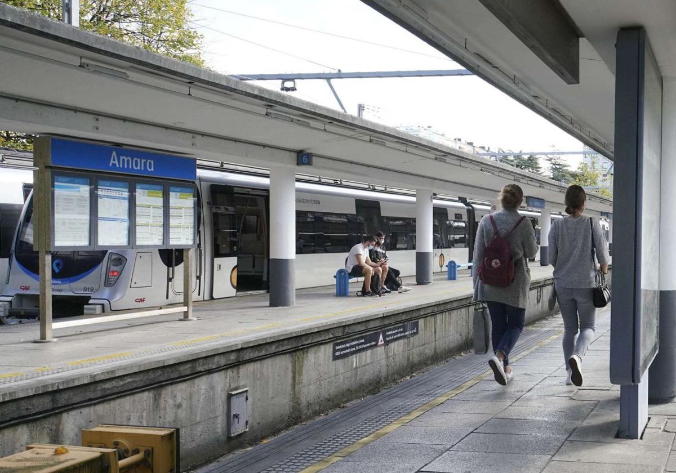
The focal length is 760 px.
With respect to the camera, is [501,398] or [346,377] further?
[346,377]

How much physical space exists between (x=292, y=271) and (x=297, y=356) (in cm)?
515

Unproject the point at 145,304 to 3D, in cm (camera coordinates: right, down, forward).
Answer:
(-329, 116, 1305)

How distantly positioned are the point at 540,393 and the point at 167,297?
25.7 feet

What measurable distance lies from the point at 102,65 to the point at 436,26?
313 cm

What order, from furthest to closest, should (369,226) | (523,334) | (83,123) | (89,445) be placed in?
1. (369,226)
2. (523,334)
3. (83,123)
4. (89,445)

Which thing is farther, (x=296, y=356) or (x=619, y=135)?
(x=296, y=356)

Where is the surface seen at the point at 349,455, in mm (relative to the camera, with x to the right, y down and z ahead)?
(87, 1648, 5742)

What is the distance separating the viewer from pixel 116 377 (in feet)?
18.7

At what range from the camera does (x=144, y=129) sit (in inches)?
369

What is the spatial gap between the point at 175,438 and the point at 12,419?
1.74 meters

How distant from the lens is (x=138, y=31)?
2639cm

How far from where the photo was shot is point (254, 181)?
16.2 m

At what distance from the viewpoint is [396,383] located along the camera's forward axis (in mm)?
10375

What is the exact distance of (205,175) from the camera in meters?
14.9

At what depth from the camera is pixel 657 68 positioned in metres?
6.07

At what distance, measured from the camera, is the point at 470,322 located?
1362cm

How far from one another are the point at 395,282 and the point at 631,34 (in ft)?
38.8

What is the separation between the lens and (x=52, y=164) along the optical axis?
812 cm

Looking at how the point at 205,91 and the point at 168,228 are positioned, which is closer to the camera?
the point at 205,91

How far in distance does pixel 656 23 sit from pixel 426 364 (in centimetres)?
712

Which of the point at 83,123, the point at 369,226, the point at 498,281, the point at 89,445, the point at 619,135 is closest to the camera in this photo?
the point at 89,445

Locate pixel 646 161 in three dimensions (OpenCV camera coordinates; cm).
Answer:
(213, -51, 527)
